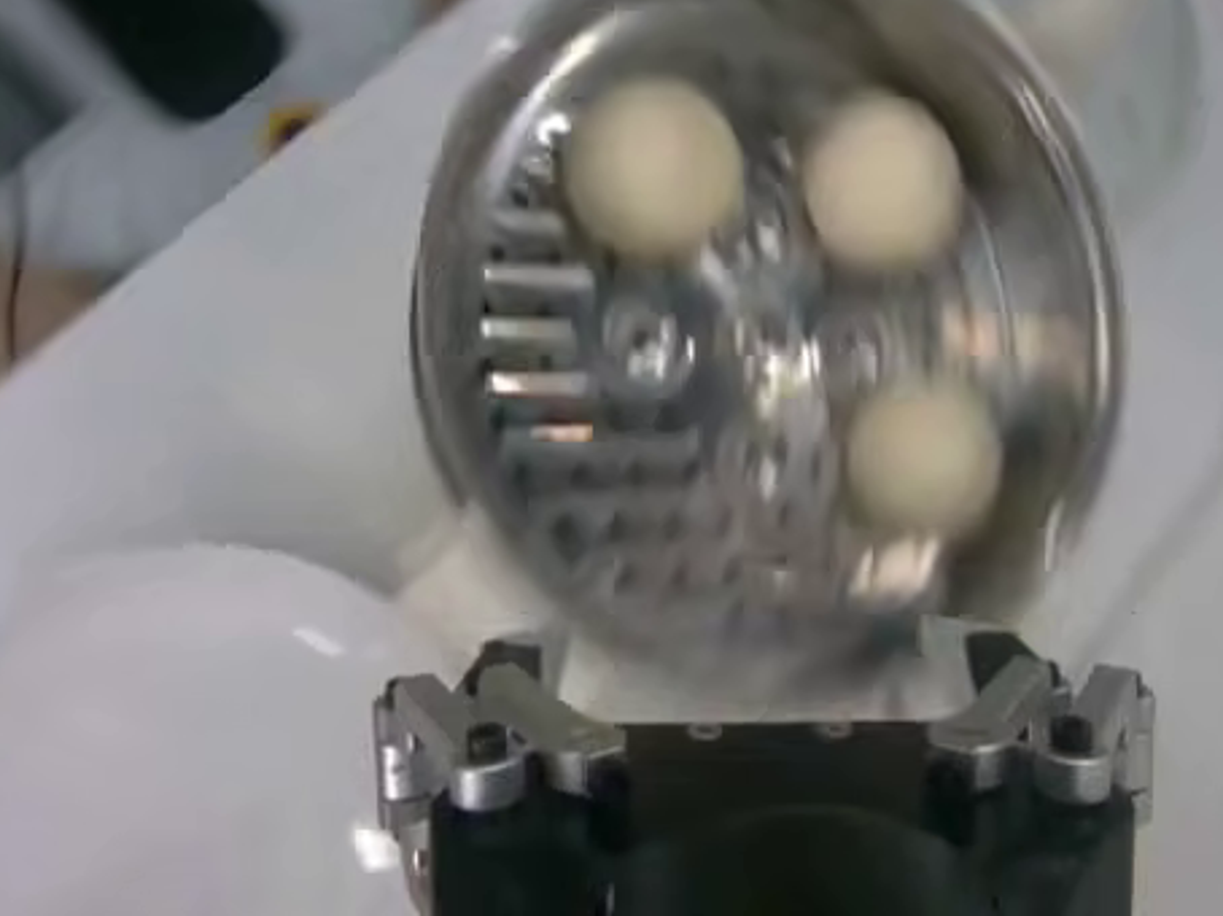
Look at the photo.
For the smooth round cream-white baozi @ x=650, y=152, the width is 7.4 cm.
